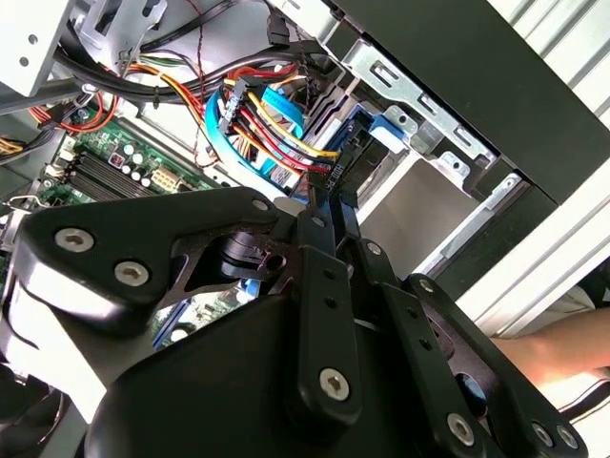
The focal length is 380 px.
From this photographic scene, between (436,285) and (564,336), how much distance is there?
0.400m

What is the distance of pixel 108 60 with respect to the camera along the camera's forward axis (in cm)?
24.6

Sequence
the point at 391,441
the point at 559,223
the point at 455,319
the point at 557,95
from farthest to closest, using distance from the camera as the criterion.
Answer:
the point at 559,223 > the point at 557,95 > the point at 455,319 > the point at 391,441

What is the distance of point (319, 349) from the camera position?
0.069 m

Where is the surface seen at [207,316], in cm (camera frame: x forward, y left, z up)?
(39.4, 10.1, -9.3)

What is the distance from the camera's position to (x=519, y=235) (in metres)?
0.183

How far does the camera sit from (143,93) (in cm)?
25.1

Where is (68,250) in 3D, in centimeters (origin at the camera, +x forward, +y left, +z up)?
(6.8, 4.3, -0.4)

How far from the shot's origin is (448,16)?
0.141m

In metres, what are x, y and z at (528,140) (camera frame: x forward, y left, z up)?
(0.163, -0.098, 0.038)

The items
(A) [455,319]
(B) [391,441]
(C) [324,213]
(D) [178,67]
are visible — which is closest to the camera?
(B) [391,441]

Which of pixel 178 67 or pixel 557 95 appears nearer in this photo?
pixel 557 95

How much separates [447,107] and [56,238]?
0.152 metres

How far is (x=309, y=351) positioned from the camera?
0.222 ft

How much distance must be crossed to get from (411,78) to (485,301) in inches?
13.40

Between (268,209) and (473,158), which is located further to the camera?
(473,158)

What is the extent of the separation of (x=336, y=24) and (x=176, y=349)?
134 mm

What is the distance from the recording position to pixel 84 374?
0.064 metres

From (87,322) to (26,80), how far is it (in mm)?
140

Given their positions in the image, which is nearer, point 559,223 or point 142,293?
point 142,293

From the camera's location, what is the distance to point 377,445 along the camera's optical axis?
0.064 meters

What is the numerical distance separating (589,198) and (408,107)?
306mm

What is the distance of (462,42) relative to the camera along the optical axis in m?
0.145
